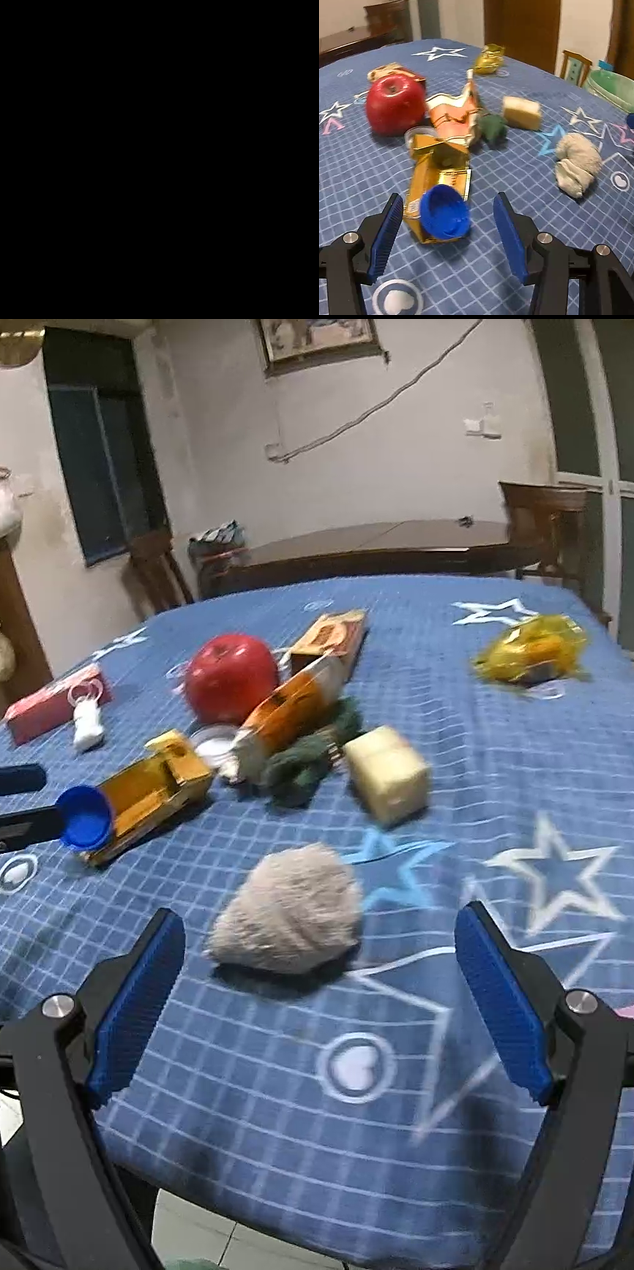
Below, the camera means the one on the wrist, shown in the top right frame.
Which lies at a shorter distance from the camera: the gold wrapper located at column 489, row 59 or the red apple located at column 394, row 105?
the red apple
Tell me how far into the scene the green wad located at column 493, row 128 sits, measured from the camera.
around 216mm
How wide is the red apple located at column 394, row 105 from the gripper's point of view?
around 71mm
